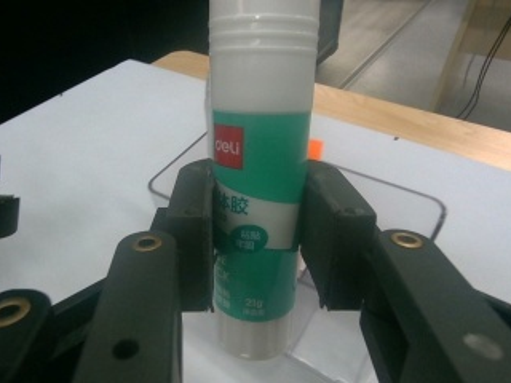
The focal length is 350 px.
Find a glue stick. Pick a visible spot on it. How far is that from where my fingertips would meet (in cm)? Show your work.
Where the fingertips would meet: pixel (258, 211), depth ≈ 11.2 cm
Glue stick: pixel (262, 29), depth ≈ 7.8 cm
Ahead = object depth − fingertip depth = 7.8 − 11.2 = -3.4 cm
Right of the fingertips ≈ -0.2 cm
Down from the fingertips ≈ -4.3 cm
Distance = √(ahead² + right² + down²) = √((-3.4)² + (-0.2)² + (-4.3)²) = 5.5 cm
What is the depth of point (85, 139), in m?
0.385
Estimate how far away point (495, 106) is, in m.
1.594
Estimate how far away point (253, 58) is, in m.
0.080
